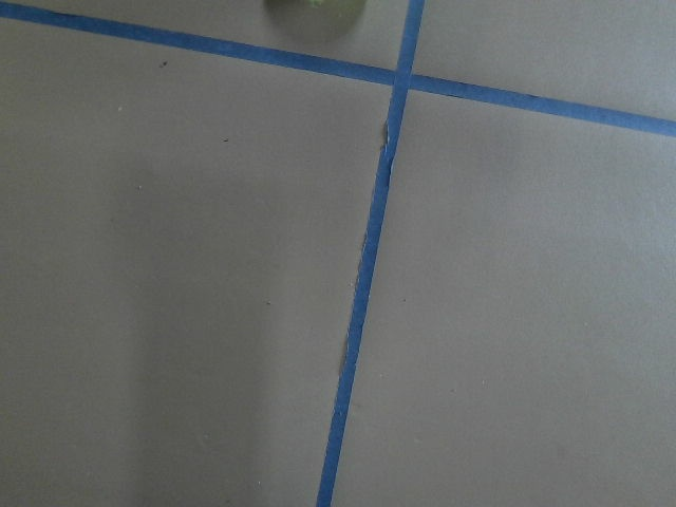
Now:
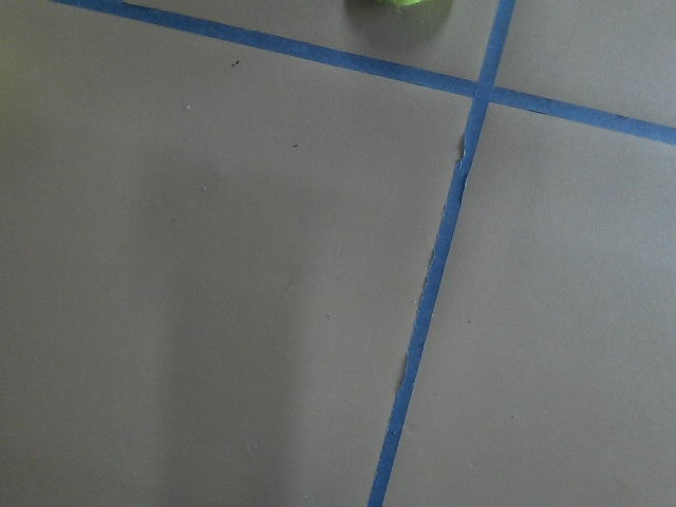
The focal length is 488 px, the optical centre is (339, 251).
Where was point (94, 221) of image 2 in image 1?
[33, 225]
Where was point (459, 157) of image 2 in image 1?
[384, 143]
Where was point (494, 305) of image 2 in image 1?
[427, 283]
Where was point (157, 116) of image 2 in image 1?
[90, 119]
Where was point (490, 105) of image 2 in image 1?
[409, 91]
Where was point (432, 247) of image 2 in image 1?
[364, 231]
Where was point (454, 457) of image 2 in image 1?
[400, 433]
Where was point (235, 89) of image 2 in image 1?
[164, 89]
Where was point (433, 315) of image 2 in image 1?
[370, 296]
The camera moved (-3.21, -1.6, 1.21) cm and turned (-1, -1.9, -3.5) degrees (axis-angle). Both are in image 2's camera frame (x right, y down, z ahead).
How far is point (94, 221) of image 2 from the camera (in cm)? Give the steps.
Same point in image 1: (33, 225)
Lens distortion: small
Without the rotation = (33, 225) rotated by (1, 1.9, 3.5) degrees = (57, 199)
Shift in x = 57 - 94 = -37 px
Pixels from centre = 57 - 339 = -282 px
Depth = (focal length × move right - pixels from centre × move ahead) / shift = (488 × (-3.21) - (-282) × 1.21) / (-37) = (-1566.48 - (-341.22)) / (-37) = -1225.26 / (-37) = 33.1 cm
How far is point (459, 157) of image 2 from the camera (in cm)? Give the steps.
Same point in image 1: (384, 143)
Lens distortion: small
Without the rotation = (384, 143) rotated by (1, 1.9, 3.5) degrees = (407, 137)
Shift in x = 407 - 459 = -52 px
Pixels from centre = 407 - 339 = 68 px
Depth = (focal length × move right - pixels from centre × move ahead) / shift = (488 × (-3.21) - 68 × 1.21) / (-52) = (-1566.48 - 82.28) / (-52) = -1648.76 / (-52) = 31.7 cm
